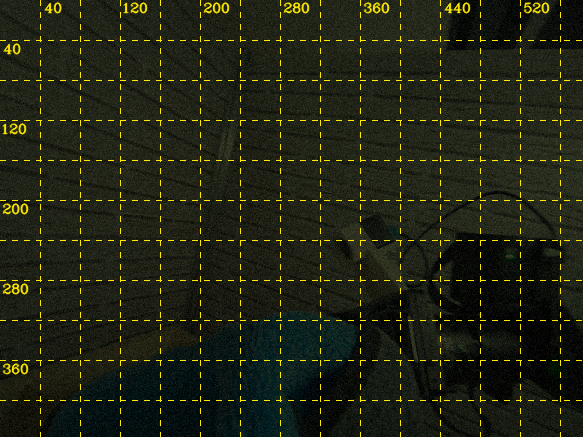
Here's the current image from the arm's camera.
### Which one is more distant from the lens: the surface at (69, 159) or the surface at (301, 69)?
The surface at (301, 69)

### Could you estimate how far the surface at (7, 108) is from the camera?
Around 37.8 cm

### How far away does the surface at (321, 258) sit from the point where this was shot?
Around 72.8 cm

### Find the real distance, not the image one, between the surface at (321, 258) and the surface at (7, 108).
Around 64.3 cm

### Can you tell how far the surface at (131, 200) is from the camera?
Around 58.4 cm

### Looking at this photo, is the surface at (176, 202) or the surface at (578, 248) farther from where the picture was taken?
The surface at (176, 202)

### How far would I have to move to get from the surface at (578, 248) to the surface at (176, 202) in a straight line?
Around 80.7 cm

